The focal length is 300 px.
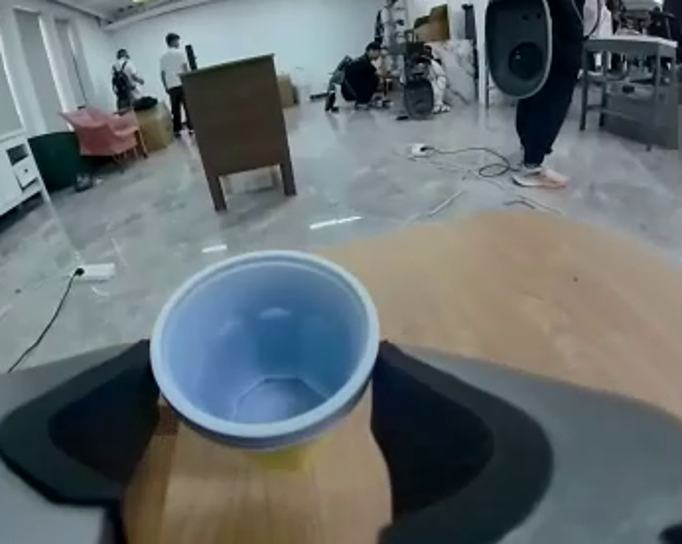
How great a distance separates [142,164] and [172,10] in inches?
156.10

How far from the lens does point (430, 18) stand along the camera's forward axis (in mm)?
3509

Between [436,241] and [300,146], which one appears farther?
[300,146]

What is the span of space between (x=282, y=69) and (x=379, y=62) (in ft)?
7.857

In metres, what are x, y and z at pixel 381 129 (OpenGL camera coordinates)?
(0.445, 1.356, -2.695)

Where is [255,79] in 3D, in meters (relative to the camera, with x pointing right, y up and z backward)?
(-0.371, 0.899, -1.147)

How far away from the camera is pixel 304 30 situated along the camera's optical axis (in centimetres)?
454.6

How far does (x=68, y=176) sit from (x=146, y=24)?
4.066 metres

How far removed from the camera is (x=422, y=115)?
2.917 metres

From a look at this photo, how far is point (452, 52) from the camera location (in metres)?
3.061

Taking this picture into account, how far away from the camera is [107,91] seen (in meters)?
3.599

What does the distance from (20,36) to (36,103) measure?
110.4 centimetres

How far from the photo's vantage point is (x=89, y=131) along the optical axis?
2.133 m

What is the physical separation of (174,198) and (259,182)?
0.605m

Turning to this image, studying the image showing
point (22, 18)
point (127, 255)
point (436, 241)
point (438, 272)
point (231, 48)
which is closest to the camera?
point (438, 272)

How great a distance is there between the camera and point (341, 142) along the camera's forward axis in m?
2.408

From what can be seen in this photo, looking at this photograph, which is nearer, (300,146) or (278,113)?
(278,113)

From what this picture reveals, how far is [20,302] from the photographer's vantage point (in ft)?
2.795

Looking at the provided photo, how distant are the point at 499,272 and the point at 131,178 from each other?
10.046 feet

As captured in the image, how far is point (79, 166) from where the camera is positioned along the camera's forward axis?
2295 millimetres

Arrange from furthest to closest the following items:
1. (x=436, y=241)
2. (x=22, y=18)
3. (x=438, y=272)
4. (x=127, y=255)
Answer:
1. (x=22, y=18)
2. (x=127, y=255)
3. (x=436, y=241)
4. (x=438, y=272)

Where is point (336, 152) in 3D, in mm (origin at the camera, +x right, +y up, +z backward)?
(-11, 919, -2191)

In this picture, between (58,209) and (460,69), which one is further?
(460,69)
